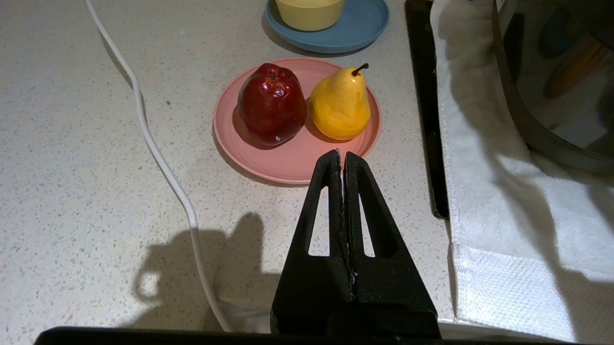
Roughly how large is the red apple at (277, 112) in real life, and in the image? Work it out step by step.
Physical size ≈ 7.9 cm
Endpoints: (254, 72), (291, 137)
Size in the image = sqrt((291 - 254)^2 + (137 - 72)^2) = 75 px
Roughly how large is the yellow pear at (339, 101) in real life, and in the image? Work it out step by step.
Physical size ≈ 7.9 cm
Endpoints: (338, 70), (342, 140)
Size in the image = sqrt((342 - 338)^2 + (140 - 70)^2) = 70 px
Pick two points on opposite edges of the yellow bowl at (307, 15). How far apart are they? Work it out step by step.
Physical size ≈ 9.3 cm
Endpoints: (280, 15), (340, 15)
Size in the image = 340 - 280 = 60 px
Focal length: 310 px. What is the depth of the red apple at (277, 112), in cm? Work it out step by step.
Distance = focal length * physical size / size in the image = 310 * 7.9 / 75 = 32.7 cm
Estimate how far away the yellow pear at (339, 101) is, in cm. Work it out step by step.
Distance = focal length * physical size / size in the image = 310 * 7.9 / 70 = 35.0 cm
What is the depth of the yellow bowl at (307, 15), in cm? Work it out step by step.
Distance = focal length * physical size / size in the image = 310 * 9.3 / 60 = 48.0 cm
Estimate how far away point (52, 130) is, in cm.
37.8
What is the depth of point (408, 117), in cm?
41.6
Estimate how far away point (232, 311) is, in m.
0.281
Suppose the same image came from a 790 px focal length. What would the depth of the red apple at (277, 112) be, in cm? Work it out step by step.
Distance = focal length * physical size / size in the image = 790 * 7.9 / 75 = 83.2 cm
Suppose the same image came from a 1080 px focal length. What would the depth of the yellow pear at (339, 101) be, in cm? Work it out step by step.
Distance = focal length * physical size / size in the image = 1080 * 7.9 / 70 = 121.9 cm
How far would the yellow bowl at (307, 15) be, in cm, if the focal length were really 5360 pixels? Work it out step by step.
Distance = focal length * physical size / size in the image = 5360 * 9.3 / 60 = 830.8 cm
